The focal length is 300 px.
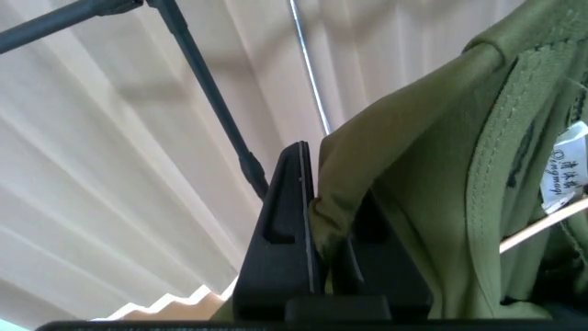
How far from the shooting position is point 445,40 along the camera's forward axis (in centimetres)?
62.6

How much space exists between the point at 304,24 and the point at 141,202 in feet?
2.093

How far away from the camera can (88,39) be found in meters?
0.517

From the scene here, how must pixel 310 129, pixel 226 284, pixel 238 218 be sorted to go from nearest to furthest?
pixel 310 129 → pixel 238 218 → pixel 226 284

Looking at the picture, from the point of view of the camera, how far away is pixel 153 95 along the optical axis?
617mm

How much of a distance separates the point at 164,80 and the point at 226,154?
9.33 inches

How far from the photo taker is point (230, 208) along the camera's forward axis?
896mm

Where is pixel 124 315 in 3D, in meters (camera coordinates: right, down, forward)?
(-0.717, 0.653, 1.283)

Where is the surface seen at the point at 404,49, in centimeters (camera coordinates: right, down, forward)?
(23.8, -24.1, 62.6)

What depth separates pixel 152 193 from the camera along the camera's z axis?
0.823 metres

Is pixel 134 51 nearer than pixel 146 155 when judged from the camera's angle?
Yes

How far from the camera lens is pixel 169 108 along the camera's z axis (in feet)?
2.128

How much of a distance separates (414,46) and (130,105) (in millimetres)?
598

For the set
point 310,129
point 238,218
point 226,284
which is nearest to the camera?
point 310,129

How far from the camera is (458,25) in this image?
60.8 centimetres

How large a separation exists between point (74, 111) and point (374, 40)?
64.1cm

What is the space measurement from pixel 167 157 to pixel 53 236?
49.5 cm

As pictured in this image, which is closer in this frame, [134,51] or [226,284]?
[134,51]

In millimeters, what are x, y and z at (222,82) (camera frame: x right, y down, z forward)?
(-139, -169, 616)

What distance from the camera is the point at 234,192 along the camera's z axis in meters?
0.872

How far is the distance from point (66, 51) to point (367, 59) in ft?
1.884

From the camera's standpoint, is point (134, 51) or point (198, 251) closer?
point (134, 51)

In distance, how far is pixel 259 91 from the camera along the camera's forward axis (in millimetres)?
673
